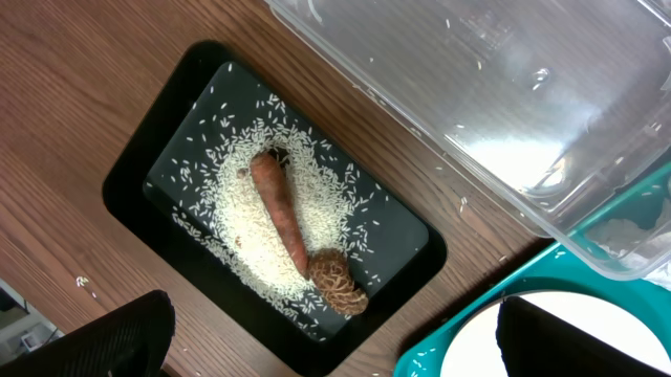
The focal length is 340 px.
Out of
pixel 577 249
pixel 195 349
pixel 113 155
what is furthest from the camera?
pixel 195 349

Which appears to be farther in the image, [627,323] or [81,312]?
[81,312]

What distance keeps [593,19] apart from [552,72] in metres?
0.046

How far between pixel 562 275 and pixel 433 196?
5.22 inches

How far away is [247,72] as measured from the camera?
0.303 m

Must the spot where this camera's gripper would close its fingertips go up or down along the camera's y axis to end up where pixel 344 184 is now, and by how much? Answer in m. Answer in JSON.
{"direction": "up", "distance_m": 0.038}

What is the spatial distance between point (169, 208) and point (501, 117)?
0.322 m

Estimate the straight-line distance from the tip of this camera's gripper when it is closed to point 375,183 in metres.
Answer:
0.219

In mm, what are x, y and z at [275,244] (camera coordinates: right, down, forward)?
(-59, 53, 329)

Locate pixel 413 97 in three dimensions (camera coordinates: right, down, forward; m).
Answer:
(0.065, -0.077, 0.286)

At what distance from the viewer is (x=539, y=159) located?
0.281 metres

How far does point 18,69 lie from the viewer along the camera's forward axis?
0.339m

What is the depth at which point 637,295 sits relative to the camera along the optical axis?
0.954ft

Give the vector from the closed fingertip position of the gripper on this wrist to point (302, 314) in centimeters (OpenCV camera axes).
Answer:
(-3.3, 9.2, 24.8)

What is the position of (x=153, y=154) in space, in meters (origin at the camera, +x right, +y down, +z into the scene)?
(-0.179, -0.035, 0.332)

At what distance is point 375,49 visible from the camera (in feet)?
0.929

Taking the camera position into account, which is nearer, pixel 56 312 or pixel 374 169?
pixel 374 169

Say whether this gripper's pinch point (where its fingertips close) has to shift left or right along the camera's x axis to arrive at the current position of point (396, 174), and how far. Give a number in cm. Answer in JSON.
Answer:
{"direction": "right", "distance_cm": 5.5}

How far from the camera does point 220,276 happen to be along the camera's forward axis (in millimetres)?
344

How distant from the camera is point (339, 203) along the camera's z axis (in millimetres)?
315

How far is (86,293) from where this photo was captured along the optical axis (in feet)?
1.257

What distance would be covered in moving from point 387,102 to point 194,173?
0.195 meters

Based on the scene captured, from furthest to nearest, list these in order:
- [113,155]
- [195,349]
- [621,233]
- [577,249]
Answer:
[195,349] > [113,155] > [621,233] > [577,249]

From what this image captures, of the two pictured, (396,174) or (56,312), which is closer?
(396,174)

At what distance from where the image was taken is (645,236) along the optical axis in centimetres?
27.1

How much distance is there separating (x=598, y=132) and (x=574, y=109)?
2.7 centimetres

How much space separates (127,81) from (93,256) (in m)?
0.195
